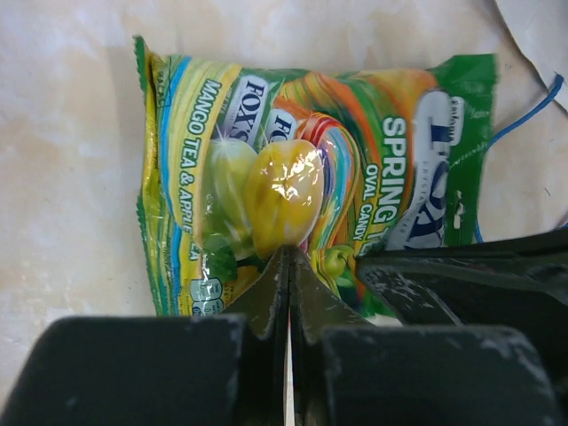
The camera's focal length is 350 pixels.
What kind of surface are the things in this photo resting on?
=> A pale, cream-beige surface
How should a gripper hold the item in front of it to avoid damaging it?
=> Grip it gently so the thin wrapper doesn't tear or burst.
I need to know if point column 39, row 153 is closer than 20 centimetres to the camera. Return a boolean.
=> true
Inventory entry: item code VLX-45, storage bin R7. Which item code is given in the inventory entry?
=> VLX-45
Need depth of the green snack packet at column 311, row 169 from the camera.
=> 12.9 centimetres
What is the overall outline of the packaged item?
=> Roughly rectangular
